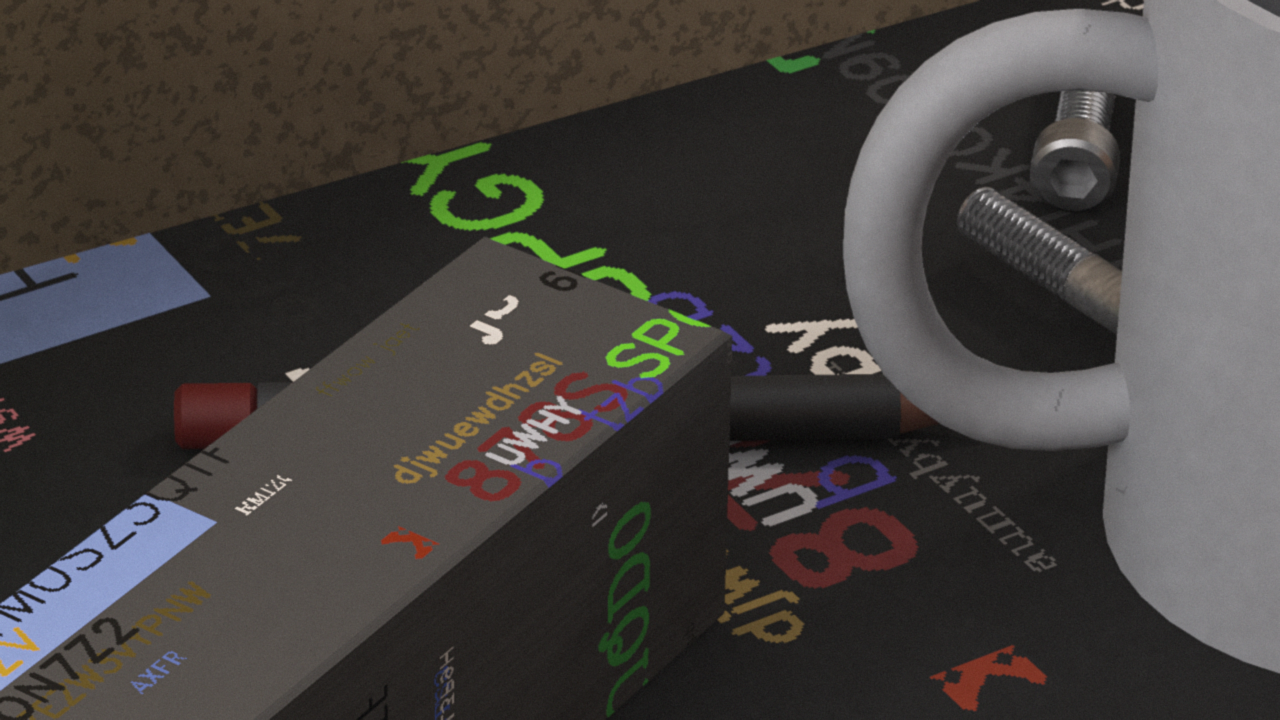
Prompt: Of the bolt at pixel <1077, 153> and the mug at pixel <1176, 295>, which one is farther from the camera?
Response: the bolt

Prompt: Need depth of the spot at <1193, 685> from the camera. Give it in inches.
Response: around 25.2 inches

Prompt: How much is the distance from the spot at <712, 398> to the bolt at pixel <1077, 153>? Give it in inches.
Response: around 4.5 inches

Prompt: Say the depth of the spot at <1185, 626>. Give it in inches.
Response: around 25.6 inches

